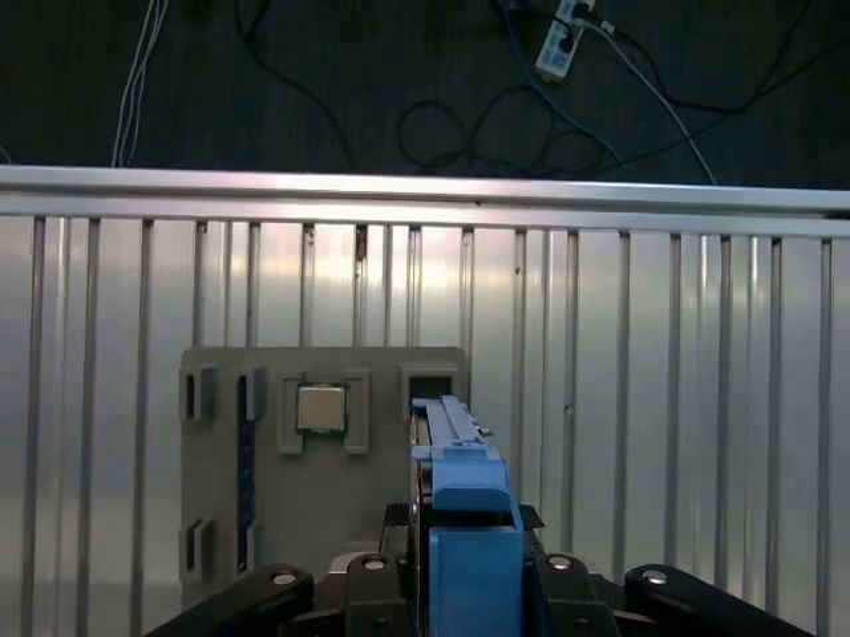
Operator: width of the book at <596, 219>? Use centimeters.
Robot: I can't spot any book.
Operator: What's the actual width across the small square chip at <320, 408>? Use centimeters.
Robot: 3.5 cm
